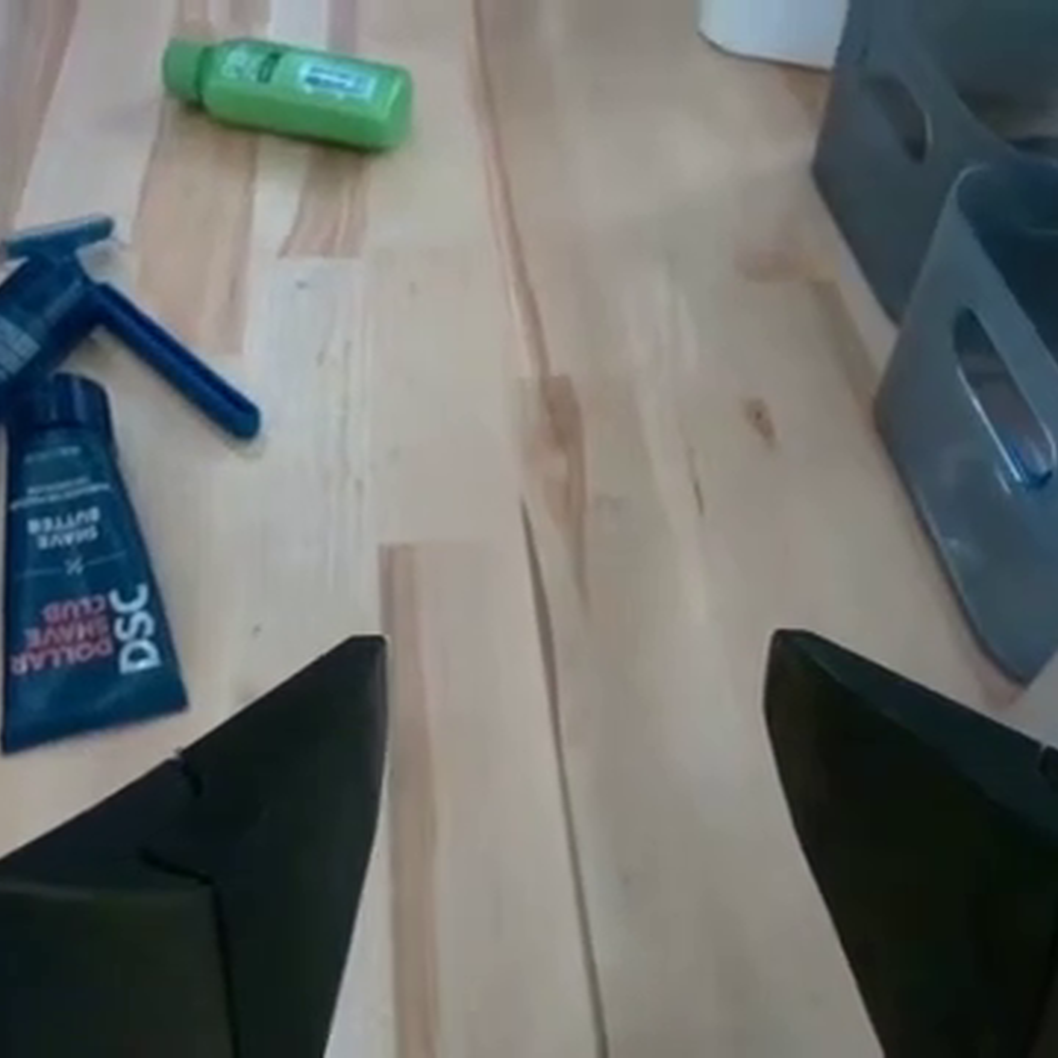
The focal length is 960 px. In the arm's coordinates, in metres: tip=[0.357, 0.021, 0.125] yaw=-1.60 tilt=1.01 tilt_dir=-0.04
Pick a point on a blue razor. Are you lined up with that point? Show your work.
Blue razor: at (136, 342)
Where the gripper would land if it went straight down: (545, 969)
Error right in the picture: about -0.131 m
Error up in the picture: about 0.185 m
Picture right, in the arm's axes = (cos(yaw), sin(yaw)) = (cos(-1.60), sin(-1.60)) = (-0.029, -1.000)
Picture up, in the arm's axes = (-sin(yaw), cos(yaw)) = (1.000, -0.029)
Move = error right * picture right + error up * picture up = -0.131 * (-0.029, -1.000) + 0.185 * (1.000, -0.029) = (0.189, 0.126) m
New position = tip + move = (0.357, 0.021) + (0.189, 0.126) = (0.546, 0.147) m
Length of the move = sqrt(0.189^2 + 0.126^2) = 0.227 m
Lined up (within 0.02 m)? 0.227 >= 0.02, so no
